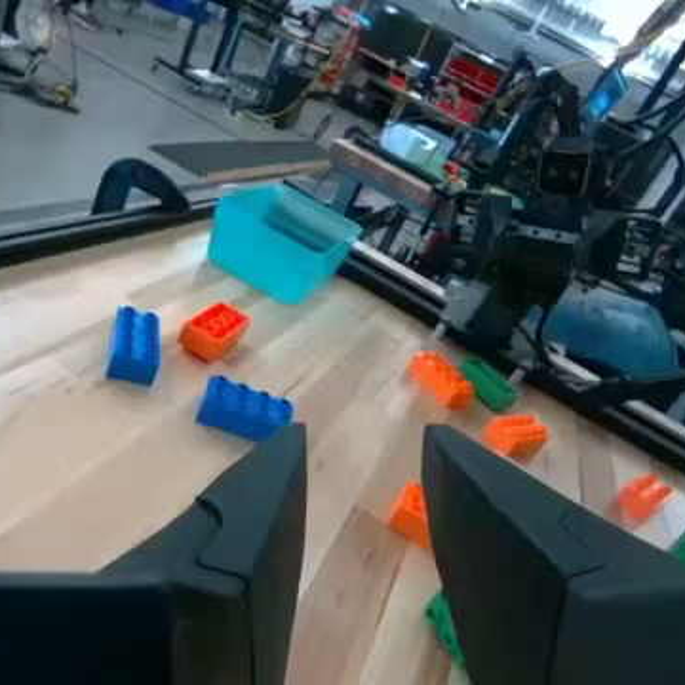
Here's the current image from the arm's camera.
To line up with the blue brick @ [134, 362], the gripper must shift left.
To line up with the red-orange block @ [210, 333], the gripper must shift left.
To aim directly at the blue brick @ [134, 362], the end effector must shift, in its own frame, down.
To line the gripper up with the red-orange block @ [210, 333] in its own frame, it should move 9.4 centimetres left and 9.7 centimetres down.
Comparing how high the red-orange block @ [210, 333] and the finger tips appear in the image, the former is higher.
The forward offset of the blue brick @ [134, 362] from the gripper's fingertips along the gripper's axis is 28.6 centimetres.
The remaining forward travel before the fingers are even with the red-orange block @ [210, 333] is 35.3 centimetres.
